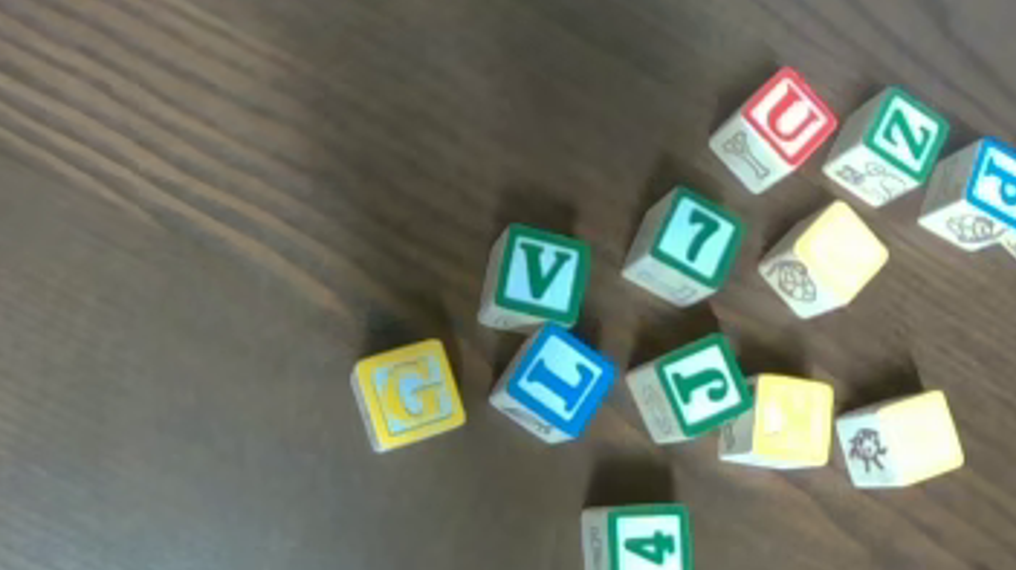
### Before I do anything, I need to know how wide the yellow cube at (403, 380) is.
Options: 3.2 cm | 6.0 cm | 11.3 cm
3.2 cm

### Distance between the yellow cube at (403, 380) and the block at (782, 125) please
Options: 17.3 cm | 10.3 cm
17.3 cm

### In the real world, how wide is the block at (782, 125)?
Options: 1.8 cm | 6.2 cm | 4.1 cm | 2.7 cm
4.1 cm

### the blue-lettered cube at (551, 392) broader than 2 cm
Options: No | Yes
Yes

